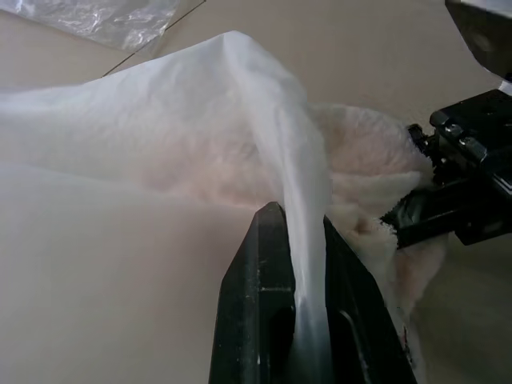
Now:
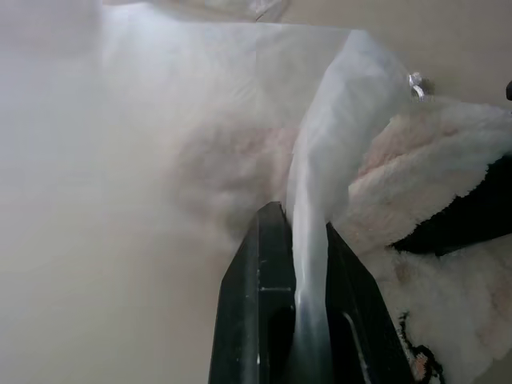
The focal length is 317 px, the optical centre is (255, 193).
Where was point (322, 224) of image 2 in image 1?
moved
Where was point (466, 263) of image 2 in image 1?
hidden
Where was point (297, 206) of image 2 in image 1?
moved
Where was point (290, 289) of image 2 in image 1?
on the gripper
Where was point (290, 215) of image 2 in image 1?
moved
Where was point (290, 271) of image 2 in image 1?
on the gripper
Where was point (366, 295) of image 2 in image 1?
on the gripper
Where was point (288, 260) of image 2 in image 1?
on the gripper
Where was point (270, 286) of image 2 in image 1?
on the gripper
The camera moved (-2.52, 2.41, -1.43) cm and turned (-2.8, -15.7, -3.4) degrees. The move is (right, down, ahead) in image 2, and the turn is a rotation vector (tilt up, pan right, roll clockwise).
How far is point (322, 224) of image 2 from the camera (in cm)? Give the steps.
Same point in image 1: it moved, so can't triangulate
Depth ≈ 6.9 cm
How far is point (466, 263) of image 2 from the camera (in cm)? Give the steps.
Same point in image 1: hidden, so can't triangulate
Depth ≈ 11.7 cm
